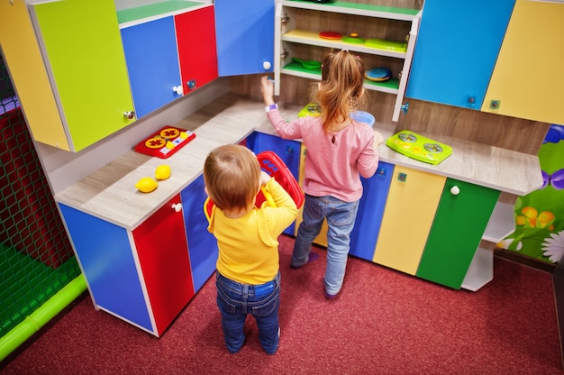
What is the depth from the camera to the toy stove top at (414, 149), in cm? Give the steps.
Edge pixels: (389, 136), (446, 158)
Actual size parallel to the image plane ≈ 29.9 cm
Size in pixels = √((446 − 389)² + (158 − 136)²) = 61 px
Focal length ≈ 410 px
Distance = focal length × actual size ÷ size in pixels = 410 × 29.9 ÷ 61 = 201.0 cm
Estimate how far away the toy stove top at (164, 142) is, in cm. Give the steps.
Edge pixels: (133, 148), (195, 134)
Actual size parallel to the image plane ≈ 30.6 cm
Size in pixels = √((195 − 133)² + (148 − 134)²) = 64 px
Distance = focal length × actual size ÷ size in pixels = 410 × 30.6 ÷ 64 = 196.0 cm
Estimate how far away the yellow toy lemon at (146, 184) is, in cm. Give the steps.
Edge pixels: (134, 185), (157, 185)
Actual size parallel to the image plane ≈ 9.3 cm
Size in pixels = 157 − 134 = 23 px
Distance = focal length × actual size ÷ size in pixels = 410 × 9.3 ÷ 23 = 165.8 cm
